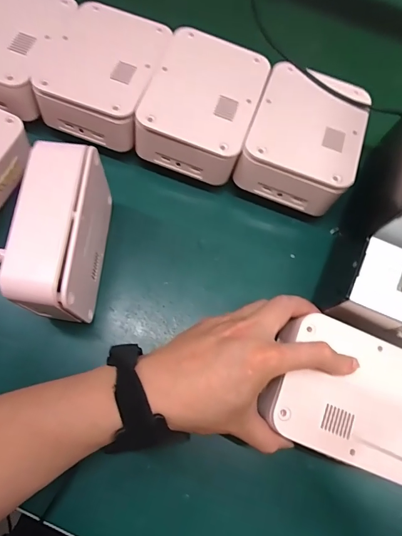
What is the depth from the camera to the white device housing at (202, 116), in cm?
35.7
